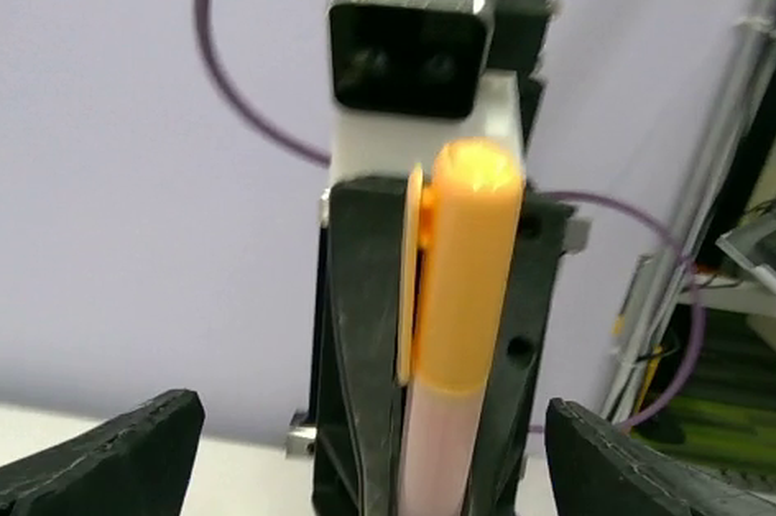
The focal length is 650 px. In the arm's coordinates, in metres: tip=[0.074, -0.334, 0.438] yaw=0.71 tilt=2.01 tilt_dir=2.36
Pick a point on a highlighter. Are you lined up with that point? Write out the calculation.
Highlighter: at (462, 217)
Where the gripper would land, going straight down: (364, 435)
Offset right in the picture ~ 0.008 m
Offset up in the picture ~ -0.027 m (as if seen from straight overhead; perspective puts the point's pixel above the landing spot)
Picture right, in the arm's axes = (cos(yaw), sin(yaw)) = (cos(0.71), sin(0.71)) = (0.758, 0.652)
Picture up, in the arm's axes = (-sin(yaw), cos(yaw)) = (-0.652, 0.758)
Move = offset right * picture right + offset up * picture up = 0.008 * (0.758, 0.652) + (-0.027) * (-0.652, 0.758) = (0.024, -0.015) m
Goal = tip + move = (0.074, -0.334) + (0.024, -0.015) = (0.098, -0.349) m
Distance to move = sqrt(0.024**2 + (-0.015)**2) = 0.028 m
Lined up (within 0.02 m)? 0.028 >= 0.02, so no
